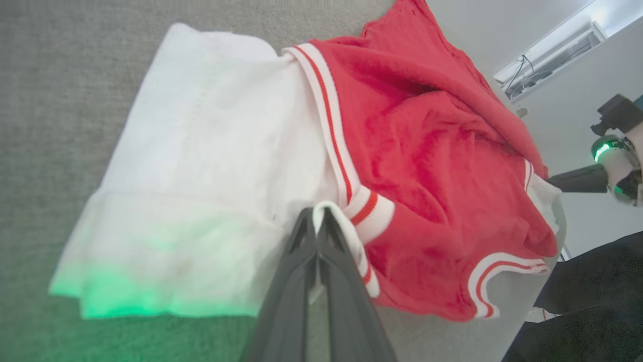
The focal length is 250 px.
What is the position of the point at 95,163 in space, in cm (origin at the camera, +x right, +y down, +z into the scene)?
(-7.9, -0.4, 8.6)

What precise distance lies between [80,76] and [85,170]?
4.1 centimetres

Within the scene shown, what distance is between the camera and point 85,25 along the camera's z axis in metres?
0.103

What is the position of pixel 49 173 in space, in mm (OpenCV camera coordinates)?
(-89, -1, 78)

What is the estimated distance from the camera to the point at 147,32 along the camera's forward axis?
11.6 centimetres

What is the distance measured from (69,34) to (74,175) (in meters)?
0.065

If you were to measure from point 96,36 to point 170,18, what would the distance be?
3.7 centimetres

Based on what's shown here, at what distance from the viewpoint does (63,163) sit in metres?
0.081

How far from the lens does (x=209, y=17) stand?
140mm

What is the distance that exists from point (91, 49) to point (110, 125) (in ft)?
0.127

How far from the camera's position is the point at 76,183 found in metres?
0.081

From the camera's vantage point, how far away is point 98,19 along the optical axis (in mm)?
107

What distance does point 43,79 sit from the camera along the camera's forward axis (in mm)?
87

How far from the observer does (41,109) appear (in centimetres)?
8.3

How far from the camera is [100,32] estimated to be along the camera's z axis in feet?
0.345

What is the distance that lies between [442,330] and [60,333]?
182 millimetres

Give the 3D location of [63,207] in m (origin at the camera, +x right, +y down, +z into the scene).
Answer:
(-0.083, 0.011, 0.077)
